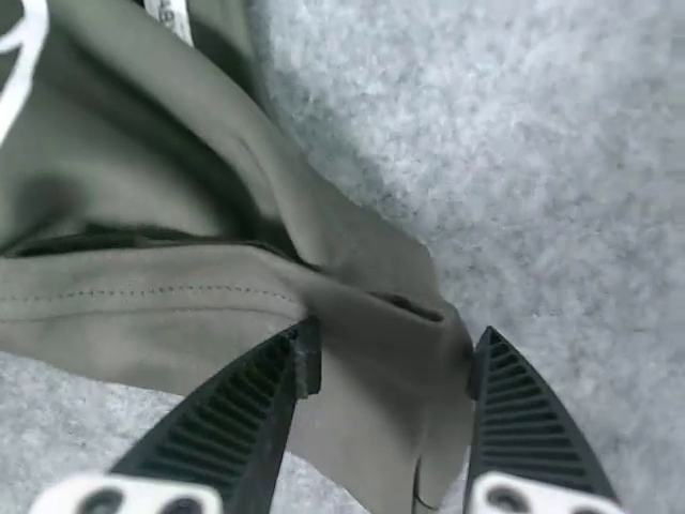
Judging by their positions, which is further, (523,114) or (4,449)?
(4,449)

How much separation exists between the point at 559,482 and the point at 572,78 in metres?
0.101

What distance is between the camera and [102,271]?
13.6 centimetres

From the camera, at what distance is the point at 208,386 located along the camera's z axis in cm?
9.9

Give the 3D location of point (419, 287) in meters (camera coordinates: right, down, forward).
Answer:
(0.019, 0.009, 0.141)

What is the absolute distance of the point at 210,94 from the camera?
11.8 centimetres

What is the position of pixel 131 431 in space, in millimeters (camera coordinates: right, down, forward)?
(-76, 59, 166)

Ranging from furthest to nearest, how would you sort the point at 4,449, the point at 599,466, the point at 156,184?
1. the point at 4,449
2. the point at 156,184
3. the point at 599,466

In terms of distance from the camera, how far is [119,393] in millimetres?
160

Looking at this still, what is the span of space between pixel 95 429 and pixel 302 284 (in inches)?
3.70

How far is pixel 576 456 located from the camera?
82 mm

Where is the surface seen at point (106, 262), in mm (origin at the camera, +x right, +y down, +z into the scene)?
(-69, 1, 135)

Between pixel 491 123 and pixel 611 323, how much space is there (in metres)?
0.076

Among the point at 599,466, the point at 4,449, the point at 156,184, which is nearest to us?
the point at 599,466

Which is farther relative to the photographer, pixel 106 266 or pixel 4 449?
pixel 4 449

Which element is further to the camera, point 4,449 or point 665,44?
point 4,449

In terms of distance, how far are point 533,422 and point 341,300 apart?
2.44 inches

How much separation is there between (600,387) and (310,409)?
9.7cm

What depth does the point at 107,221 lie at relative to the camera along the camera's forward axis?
131 mm

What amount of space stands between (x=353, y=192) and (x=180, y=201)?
0.047 m

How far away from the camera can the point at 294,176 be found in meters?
0.126

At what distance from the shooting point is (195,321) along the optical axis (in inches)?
5.72

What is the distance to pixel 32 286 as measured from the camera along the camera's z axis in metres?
0.136
